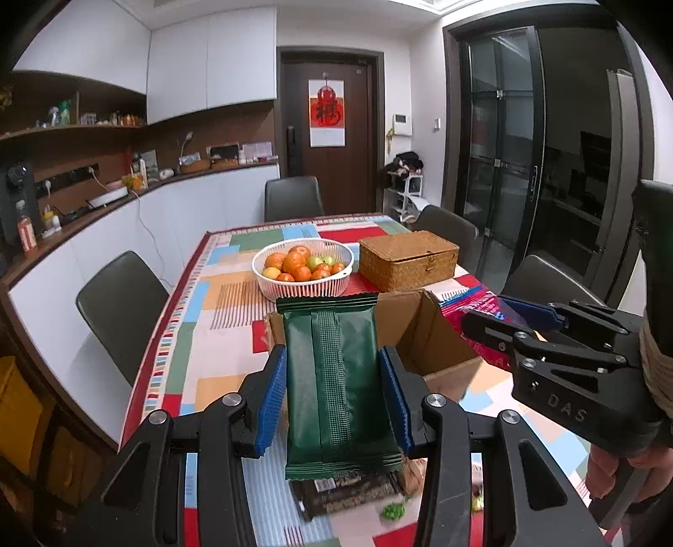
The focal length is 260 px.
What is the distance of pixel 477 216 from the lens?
165.7 cm

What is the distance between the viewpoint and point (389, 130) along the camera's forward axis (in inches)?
79.23

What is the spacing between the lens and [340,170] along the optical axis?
2293 millimetres

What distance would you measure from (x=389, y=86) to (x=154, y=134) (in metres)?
2.09

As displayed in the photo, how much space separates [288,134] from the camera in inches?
78.73

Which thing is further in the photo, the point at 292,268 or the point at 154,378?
the point at 292,268

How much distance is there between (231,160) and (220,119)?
0.41 metres

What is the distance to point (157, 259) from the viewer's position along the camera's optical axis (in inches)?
53.87

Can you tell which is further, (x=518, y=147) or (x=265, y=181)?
(x=265, y=181)

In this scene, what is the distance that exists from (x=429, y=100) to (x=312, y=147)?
113.4 cm

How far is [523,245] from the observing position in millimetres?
1251

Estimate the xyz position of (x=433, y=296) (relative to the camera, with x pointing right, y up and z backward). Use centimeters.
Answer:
(14.0, -1.5, -34.2)

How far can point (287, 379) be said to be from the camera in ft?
0.36

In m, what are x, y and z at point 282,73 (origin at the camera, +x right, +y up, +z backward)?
(-0.444, 1.870, -1.677)

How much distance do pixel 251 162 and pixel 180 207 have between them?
2.095 feet

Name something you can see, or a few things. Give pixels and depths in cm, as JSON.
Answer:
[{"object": "worktop", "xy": [219, 320], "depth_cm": 53.7}, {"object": "dark green foil snack packet", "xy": [337, 379], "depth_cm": 10.9}]

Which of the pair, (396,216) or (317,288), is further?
(396,216)

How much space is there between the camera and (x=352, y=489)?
0.24 meters
